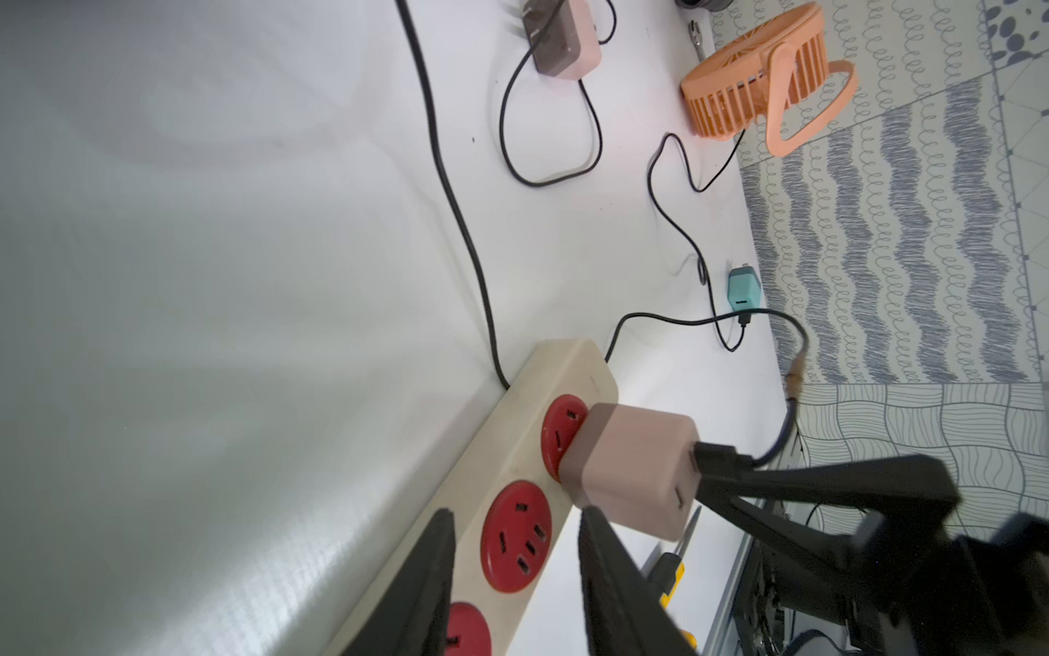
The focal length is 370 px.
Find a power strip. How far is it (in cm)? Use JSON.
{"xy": [566, 367], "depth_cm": 16.6}
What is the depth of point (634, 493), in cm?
13.2
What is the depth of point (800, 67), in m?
0.342
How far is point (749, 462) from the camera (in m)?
0.138
